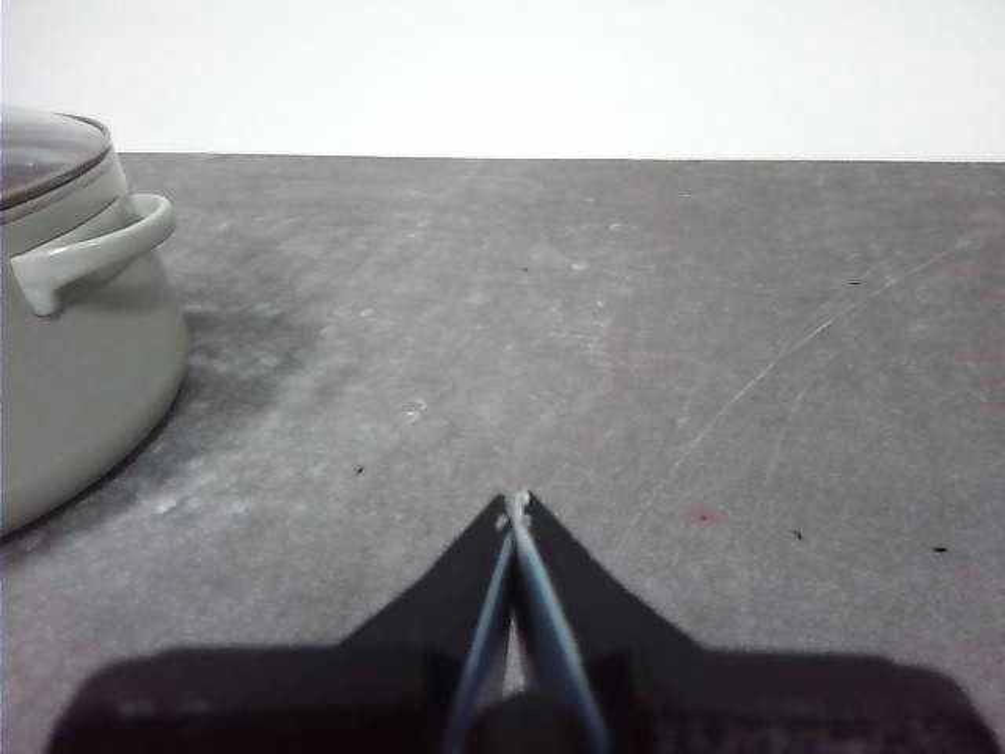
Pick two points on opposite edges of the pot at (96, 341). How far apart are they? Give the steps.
Actual size ≈ 17.8 cm
Edge pixels: (93, 121), (93, 479)
Apparent size = 479 − 121 = 358 px
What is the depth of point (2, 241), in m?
0.259
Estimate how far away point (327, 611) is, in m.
0.267
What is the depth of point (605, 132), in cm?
73.9
